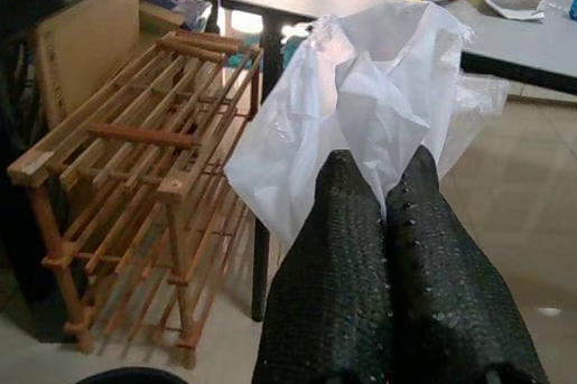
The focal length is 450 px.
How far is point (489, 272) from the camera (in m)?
0.062
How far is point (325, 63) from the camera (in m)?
0.132
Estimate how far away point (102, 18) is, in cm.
85.7
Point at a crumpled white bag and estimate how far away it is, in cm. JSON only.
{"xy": [359, 101], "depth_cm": 9.0}
